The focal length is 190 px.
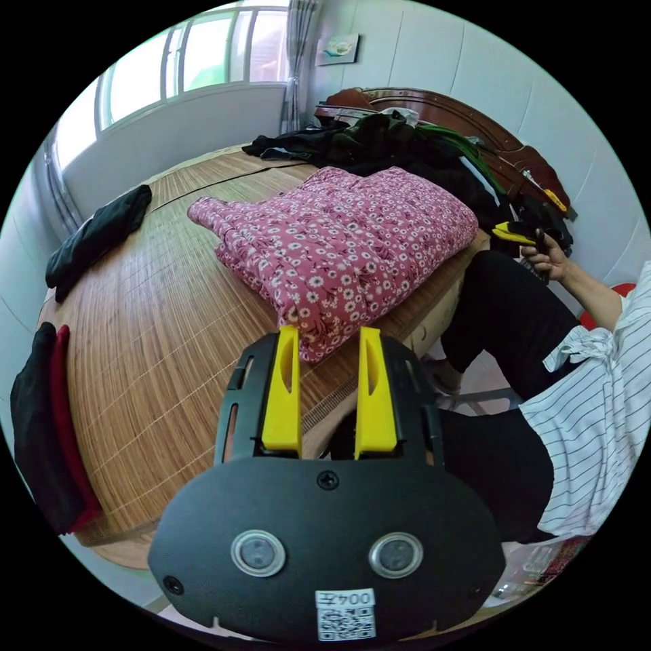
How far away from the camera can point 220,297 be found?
0.896ft

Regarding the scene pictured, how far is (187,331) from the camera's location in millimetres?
240

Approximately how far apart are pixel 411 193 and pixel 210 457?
57.4cm

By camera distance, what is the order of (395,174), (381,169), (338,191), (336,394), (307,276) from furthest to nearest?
(381,169) → (395,174) → (338,191) → (336,394) → (307,276)

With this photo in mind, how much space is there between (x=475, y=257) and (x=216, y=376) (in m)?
0.60

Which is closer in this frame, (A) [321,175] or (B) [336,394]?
(B) [336,394]

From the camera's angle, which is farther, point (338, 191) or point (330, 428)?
point (338, 191)

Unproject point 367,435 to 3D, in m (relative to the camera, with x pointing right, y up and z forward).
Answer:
(0.015, -0.039, 0.065)

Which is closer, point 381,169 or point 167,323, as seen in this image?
point 167,323

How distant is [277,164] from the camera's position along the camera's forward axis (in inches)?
24.65

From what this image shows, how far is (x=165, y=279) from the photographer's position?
28.2 centimetres

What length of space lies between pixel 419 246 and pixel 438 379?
27.11 inches

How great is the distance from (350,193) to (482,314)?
1.380 feet

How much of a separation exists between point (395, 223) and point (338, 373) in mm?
235

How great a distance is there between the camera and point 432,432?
6.3 centimetres

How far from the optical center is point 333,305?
0.18m

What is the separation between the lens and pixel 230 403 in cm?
7.2

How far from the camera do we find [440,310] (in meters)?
0.33

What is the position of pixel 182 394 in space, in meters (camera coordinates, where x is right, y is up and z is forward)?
(-0.186, -0.080, 0.196)

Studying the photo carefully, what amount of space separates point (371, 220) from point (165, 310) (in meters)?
0.36

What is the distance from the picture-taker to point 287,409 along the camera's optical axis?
0.07m

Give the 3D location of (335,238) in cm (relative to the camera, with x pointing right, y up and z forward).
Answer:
(0.9, 10.5, 19.8)

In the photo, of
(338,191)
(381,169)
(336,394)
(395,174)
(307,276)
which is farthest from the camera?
(381,169)
